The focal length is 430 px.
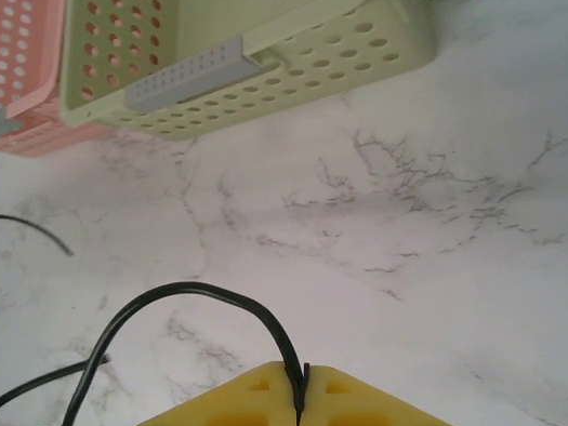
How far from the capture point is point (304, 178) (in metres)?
0.250

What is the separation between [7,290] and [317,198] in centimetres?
38.2

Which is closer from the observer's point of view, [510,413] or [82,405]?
[510,413]

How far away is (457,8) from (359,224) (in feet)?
0.390

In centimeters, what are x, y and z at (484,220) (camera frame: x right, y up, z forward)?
(9.1, -0.3, 19.0)

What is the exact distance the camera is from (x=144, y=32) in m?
0.313

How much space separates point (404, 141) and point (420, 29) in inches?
2.09

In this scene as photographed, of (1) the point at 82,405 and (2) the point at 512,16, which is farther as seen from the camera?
(1) the point at 82,405

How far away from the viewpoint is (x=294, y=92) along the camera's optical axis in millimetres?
238

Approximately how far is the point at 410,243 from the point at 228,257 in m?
0.120

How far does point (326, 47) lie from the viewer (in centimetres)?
19.0

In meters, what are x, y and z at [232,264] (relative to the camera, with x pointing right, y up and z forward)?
(-0.033, -0.033, 0.273)

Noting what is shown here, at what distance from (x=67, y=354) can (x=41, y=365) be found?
4.5 cm

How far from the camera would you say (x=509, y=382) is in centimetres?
17.4

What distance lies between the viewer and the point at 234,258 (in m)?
0.273

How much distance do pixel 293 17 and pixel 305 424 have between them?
0.473 feet

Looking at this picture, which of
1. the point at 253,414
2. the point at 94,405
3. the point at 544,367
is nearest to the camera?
the point at 253,414

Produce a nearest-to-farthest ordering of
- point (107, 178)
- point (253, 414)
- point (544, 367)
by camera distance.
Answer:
point (253, 414)
point (544, 367)
point (107, 178)

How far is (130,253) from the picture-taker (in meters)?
0.336

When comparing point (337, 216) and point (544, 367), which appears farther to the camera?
point (337, 216)

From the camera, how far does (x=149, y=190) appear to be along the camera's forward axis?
33.3 cm

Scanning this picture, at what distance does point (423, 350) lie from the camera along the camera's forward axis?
196 mm

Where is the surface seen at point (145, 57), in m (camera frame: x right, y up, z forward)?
(-0.099, 0.111, 0.310)
